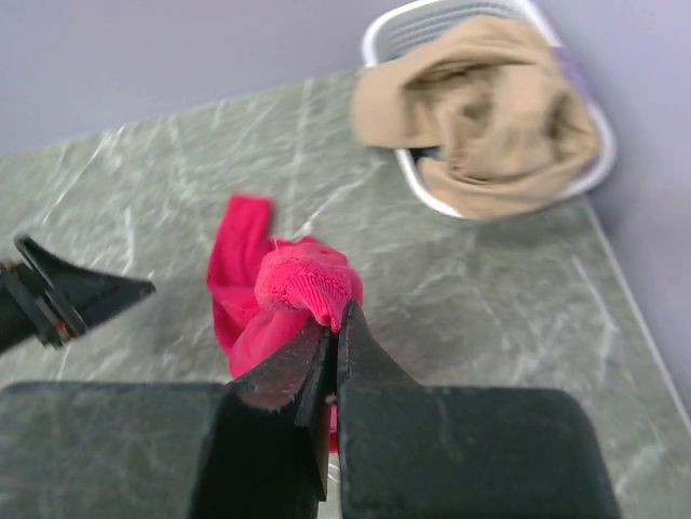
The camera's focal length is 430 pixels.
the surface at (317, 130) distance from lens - 657 millimeters.
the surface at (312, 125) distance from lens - 661 millimeters.
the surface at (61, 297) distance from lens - 372 millimeters.
